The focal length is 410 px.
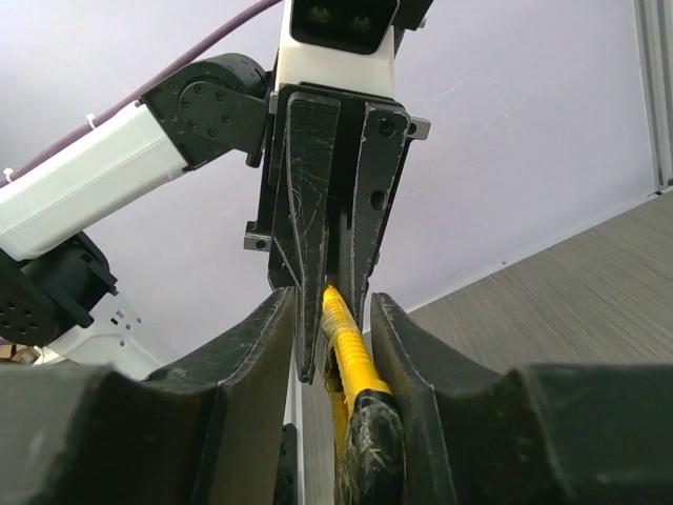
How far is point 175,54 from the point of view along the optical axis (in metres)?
0.556

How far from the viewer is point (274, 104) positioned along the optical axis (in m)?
0.191

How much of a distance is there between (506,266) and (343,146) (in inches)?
23.46

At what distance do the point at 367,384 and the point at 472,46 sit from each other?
0.634 metres

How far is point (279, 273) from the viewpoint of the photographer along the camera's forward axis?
223mm

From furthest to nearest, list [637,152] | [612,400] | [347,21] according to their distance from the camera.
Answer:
1. [637,152]
2. [347,21]
3. [612,400]

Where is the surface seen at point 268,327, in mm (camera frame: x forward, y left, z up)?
(105, 18, -19)

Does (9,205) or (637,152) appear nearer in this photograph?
(9,205)

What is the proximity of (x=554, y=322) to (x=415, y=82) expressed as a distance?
1.309ft

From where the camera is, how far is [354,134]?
189mm

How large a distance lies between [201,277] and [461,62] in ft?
1.796

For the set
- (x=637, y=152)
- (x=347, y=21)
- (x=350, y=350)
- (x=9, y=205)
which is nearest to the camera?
(x=350, y=350)

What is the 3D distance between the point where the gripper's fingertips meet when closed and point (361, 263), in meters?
0.038

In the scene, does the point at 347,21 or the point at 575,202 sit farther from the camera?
the point at 575,202

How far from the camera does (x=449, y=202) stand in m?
0.704

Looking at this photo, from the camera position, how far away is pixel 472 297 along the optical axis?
2.232ft

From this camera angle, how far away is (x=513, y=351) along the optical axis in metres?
0.553

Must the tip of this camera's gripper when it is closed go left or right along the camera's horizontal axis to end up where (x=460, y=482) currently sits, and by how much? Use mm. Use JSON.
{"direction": "right", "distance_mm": 20}

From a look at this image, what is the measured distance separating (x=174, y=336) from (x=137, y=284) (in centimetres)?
12.3

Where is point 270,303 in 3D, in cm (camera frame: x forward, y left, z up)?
(12.6, 2.1, -1.6)

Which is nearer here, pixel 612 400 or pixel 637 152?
pixel 612 400

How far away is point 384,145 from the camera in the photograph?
0.183 m

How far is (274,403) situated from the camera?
0.113 m

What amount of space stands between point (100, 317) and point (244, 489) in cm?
35.7

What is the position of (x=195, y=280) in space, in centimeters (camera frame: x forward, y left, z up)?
(72.7, 25.3, -5.0)

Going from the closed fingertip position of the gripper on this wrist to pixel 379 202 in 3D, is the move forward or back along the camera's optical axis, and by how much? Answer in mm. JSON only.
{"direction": "forward", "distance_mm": 41}

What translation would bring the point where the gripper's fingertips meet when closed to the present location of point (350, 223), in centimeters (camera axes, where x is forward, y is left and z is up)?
(3.7, -0.8, 3.1)
